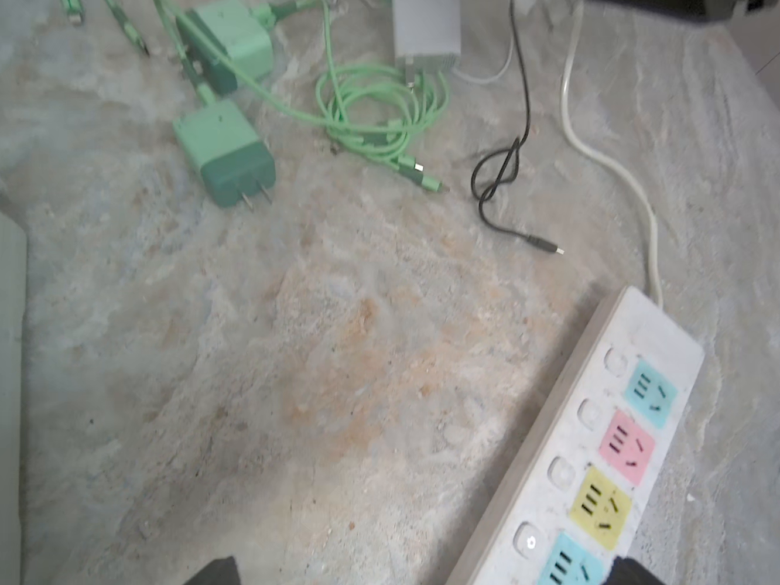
[request] Which vertical line of a 3x3 composition grid lies farther from the plug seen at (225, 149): left or right?
A: right B: left
[reply] A
[request] If the plug is the target, is a rightward correction in the camera view the wrong move?
A: no B: yes
[reply] B
